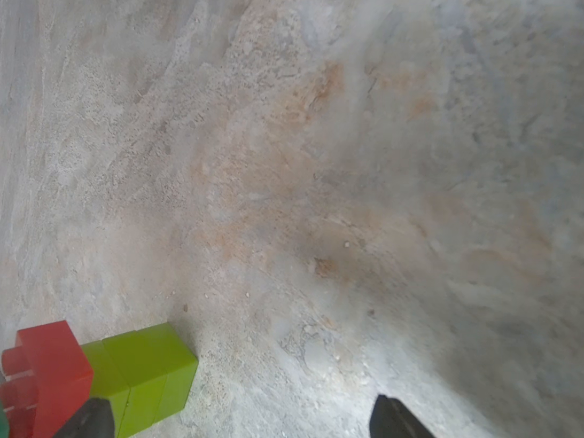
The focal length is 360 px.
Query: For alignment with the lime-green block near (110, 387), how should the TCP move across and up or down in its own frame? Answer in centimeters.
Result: left 5.8 and down 5.0
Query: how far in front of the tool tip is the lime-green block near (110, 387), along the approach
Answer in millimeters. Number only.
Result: 46
